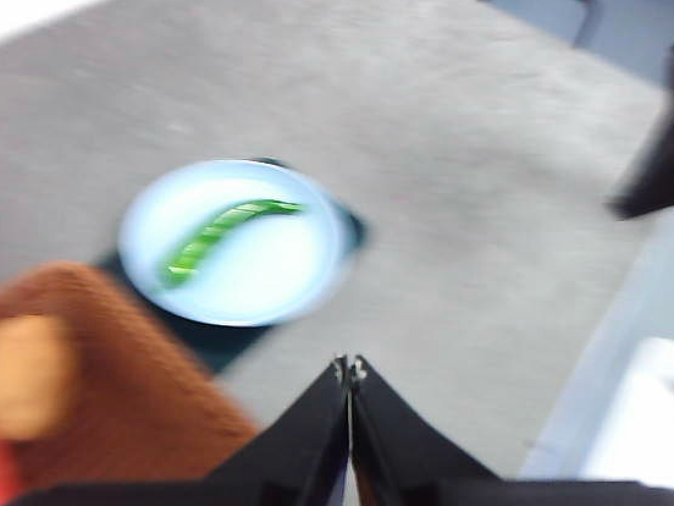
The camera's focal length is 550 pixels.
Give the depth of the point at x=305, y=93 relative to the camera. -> About 0.722 m.
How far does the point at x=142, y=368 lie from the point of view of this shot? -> Around 0.430 m.
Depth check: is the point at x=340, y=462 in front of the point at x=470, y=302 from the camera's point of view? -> Yes.
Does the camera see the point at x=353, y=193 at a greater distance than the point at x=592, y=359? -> Yes.
